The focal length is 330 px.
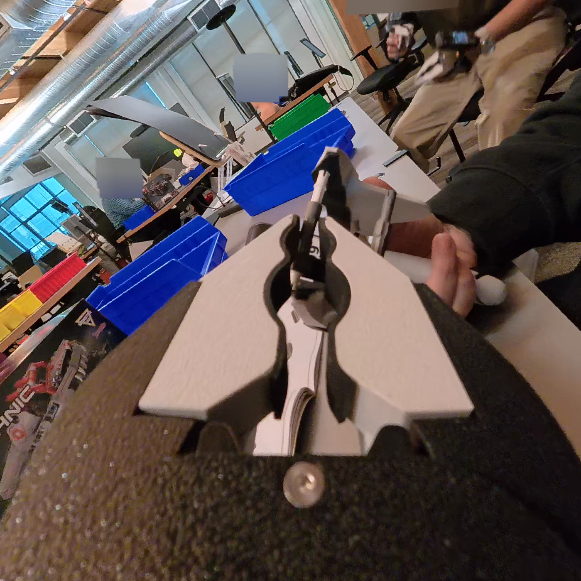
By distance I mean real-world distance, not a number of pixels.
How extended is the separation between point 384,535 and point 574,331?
21.2 cm

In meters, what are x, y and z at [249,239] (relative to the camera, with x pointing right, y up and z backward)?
(-0.035, 0.049, -0.292)

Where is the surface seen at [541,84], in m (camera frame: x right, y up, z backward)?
(0.751, 0.625, -0.894)

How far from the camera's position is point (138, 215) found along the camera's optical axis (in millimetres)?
3218

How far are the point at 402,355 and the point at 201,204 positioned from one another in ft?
13.925

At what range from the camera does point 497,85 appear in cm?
94.8

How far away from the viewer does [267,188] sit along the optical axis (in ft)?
2.527

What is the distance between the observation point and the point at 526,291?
0.229 meters

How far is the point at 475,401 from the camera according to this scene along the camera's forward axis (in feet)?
0.220

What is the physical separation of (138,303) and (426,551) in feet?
1.825

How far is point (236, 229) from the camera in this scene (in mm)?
868

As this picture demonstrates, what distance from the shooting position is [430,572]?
0.045 m

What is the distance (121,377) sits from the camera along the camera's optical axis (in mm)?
74

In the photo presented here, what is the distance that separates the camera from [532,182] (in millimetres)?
250

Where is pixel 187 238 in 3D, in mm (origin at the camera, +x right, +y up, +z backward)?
(-211, 118, -698)
